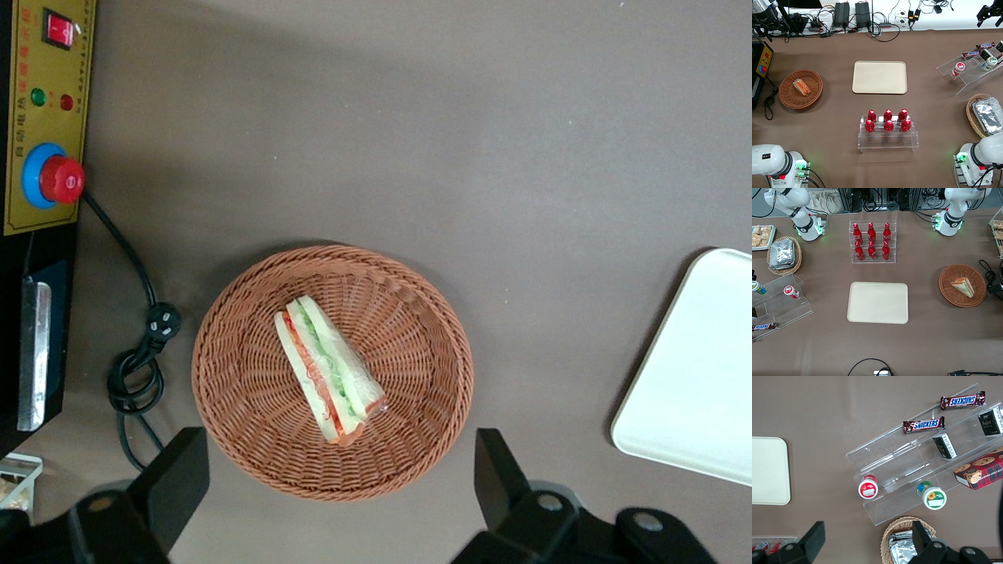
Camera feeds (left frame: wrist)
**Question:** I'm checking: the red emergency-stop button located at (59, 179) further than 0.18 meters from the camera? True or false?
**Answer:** True.

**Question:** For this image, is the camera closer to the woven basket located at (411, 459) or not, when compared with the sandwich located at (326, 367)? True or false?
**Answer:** False.

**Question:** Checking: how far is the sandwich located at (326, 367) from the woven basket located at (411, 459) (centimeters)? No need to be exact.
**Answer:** 17

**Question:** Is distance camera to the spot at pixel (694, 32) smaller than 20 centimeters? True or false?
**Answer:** False.

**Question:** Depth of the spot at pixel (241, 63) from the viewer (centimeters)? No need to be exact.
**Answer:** 44

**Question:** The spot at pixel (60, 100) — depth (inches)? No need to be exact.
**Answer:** 16

